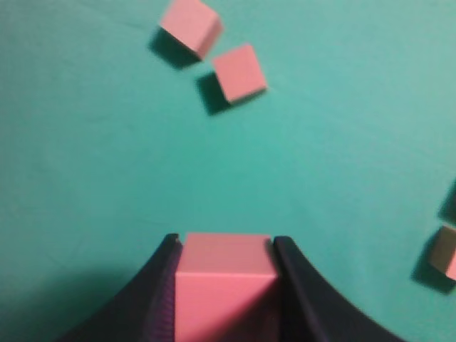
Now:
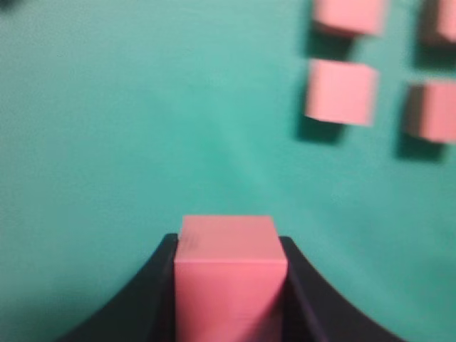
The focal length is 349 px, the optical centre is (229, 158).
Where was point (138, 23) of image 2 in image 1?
[319, 149]
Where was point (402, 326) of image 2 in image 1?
out of view
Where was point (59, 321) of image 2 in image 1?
out of view
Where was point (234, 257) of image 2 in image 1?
moved
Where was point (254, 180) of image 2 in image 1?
[372, 298]
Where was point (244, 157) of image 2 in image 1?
[370, 276]
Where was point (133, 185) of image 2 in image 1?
hidden
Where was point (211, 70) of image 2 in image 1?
[364, 201]
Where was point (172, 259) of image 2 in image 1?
on the gripper
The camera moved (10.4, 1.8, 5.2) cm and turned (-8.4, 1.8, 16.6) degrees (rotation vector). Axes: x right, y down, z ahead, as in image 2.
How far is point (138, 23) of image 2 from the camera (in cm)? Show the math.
Same point in image 1: (319, 149)
Lens distortion: small
With the camera's turn undone = (319, 149) rotated by (8.4, -1.8, -16.6) degrees = (295, 74)
Parallax in x = 295 − 138 = 157 px
Pixels from centre = 295 − 229 = 66 px
Depth = (focal length × move right − pixels from centre × move ahead) ÷ parallax = (349 × 10.4 − 66 × 5.2) ÷ 157 = (3629.6 − 343.2) ÷ 157 = 3286.4 ÷ 157 = 20.9 cm
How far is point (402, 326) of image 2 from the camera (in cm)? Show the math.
Same point in image 1: out of view, so can't triangulate
Estimated depth ≈ 24.9 cm
